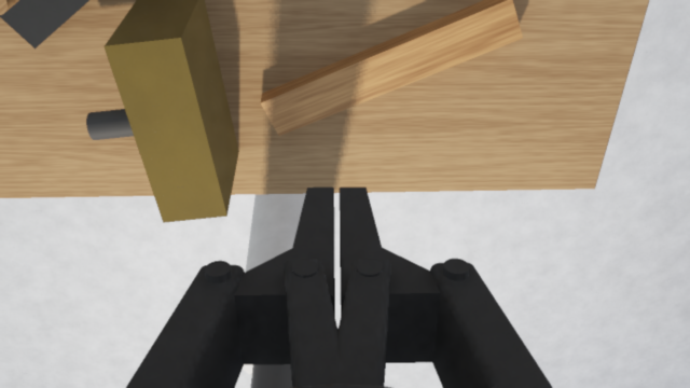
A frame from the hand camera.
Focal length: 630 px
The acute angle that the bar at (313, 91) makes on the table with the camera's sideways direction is 23 deg.
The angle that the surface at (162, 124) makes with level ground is 0 deg.
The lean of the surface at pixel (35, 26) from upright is 90 deg.
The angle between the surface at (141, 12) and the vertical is 0 deg.
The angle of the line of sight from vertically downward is 35 deg.
